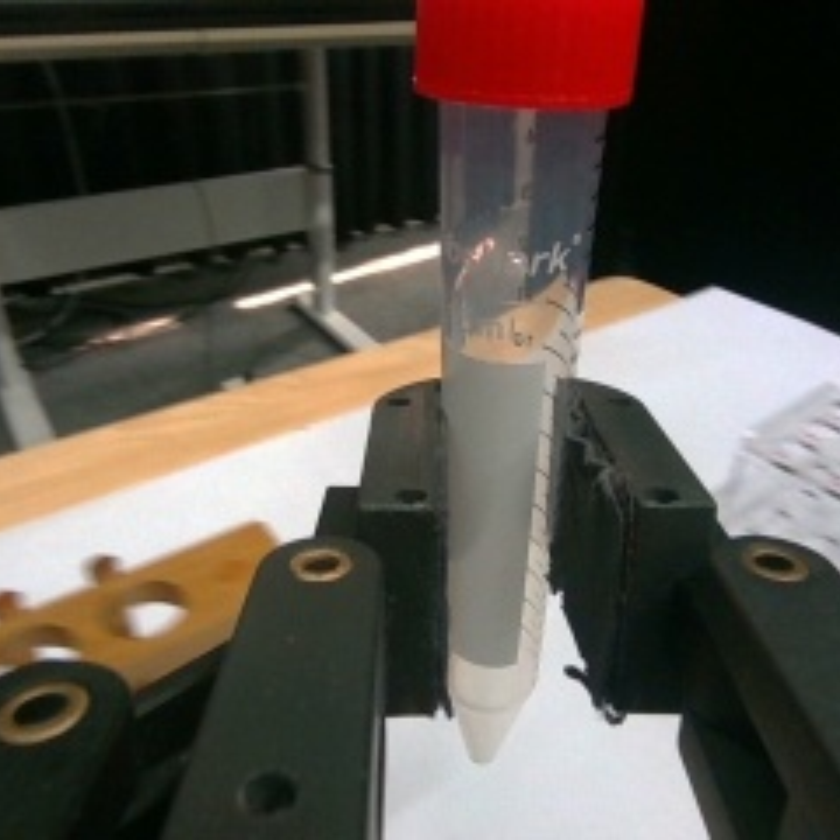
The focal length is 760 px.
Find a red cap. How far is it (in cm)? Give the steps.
Position in the image: (509, 54)
Edges: (418, 54), (635, 54)
Size in pixels = 635 - 418 = 217 px
True size ~ 1.9 cm
Distance = focal length * true size / size in pixels = 760 * 1.9 / 217 = 6.7 cm
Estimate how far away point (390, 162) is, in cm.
238.8
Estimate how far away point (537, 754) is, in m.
0.27
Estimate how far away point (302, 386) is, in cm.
52.5
